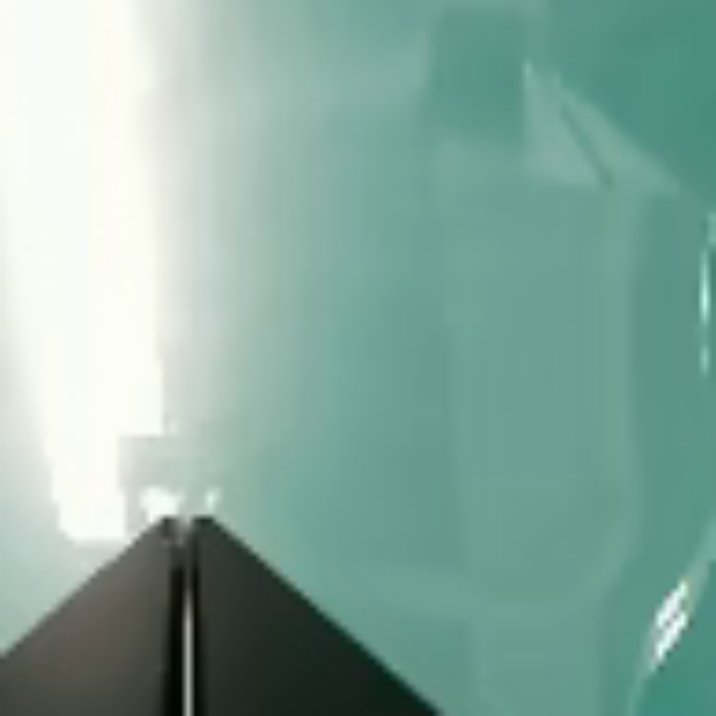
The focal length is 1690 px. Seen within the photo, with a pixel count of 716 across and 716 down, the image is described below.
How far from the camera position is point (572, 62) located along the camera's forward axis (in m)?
0.312

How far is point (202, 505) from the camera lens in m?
0.352

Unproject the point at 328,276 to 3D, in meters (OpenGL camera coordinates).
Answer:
(-0.006, 0.016, -0.333)

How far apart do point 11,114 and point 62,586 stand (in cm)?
10.5

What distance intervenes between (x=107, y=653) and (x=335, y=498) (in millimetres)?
192

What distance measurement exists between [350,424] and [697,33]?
99 mm

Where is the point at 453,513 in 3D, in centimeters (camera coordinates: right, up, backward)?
(1.9, -3.1, -34.4)

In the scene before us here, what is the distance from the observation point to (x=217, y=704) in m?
0.155

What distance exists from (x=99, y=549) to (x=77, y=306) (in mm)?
55

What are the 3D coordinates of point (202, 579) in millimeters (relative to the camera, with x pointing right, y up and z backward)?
(-16, -23, -176)

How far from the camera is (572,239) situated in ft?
1.060

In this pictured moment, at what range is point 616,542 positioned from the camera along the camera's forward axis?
34.1 cm

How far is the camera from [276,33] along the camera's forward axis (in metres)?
0.317

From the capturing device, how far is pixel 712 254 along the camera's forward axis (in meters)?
0.321

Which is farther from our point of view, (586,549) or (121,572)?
(586,549)

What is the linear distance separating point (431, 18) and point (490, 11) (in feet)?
0.035

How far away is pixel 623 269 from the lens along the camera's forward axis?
324 mm

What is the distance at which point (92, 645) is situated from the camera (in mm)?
158

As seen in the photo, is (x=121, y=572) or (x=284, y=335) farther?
(x=284, y=335)

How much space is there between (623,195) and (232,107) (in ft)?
0.243

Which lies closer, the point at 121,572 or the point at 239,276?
the point at 121,572
